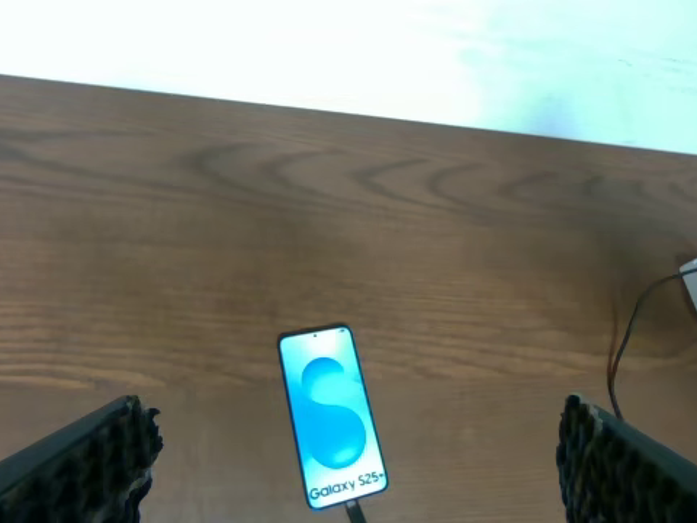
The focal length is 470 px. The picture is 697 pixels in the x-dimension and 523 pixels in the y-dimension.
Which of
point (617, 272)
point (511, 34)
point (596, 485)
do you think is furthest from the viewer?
point (617, 272)

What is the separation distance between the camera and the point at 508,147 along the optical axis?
66.3cm

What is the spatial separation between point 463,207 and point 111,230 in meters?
0.406

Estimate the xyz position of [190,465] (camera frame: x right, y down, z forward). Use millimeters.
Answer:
(-135, 175, 407)

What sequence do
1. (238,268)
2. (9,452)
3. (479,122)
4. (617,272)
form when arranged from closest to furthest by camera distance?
(9,452), (238,268), (617,272), (479,122)

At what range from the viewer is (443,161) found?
0.624 metres

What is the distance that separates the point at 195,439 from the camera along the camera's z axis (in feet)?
1.364

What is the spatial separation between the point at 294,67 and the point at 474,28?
0.210 metres

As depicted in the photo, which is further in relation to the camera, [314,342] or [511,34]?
[511,34]

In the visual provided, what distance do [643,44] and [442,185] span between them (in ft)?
0.960

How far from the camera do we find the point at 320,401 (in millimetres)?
444

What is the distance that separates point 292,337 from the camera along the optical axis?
1.532ft

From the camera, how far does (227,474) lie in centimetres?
40.9

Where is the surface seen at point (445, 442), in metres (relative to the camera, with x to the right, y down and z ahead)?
(0.095, 0.178, 0.460)

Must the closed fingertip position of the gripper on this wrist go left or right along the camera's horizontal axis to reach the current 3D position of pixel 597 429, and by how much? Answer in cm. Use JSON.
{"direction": "right", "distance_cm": 4.3}

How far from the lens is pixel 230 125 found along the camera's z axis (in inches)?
22.62

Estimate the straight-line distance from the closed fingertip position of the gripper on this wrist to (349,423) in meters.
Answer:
0.364

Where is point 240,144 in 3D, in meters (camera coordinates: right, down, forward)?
(-0.129, -0.139, 0.566)

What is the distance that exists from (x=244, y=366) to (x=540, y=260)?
380mm

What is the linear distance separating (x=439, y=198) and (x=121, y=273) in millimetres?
372

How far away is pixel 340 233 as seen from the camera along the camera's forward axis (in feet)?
1.773

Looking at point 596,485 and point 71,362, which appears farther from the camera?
point 71,362

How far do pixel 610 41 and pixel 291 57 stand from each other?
37.8 cm

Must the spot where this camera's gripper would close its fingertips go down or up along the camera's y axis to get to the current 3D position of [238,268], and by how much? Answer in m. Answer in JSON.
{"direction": "up", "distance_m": 0.027}

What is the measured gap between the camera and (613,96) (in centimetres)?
62.9

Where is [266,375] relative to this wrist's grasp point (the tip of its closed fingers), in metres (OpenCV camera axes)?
(-0.080, 0.075, 0.358)

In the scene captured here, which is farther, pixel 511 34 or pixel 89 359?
pixel 511 34
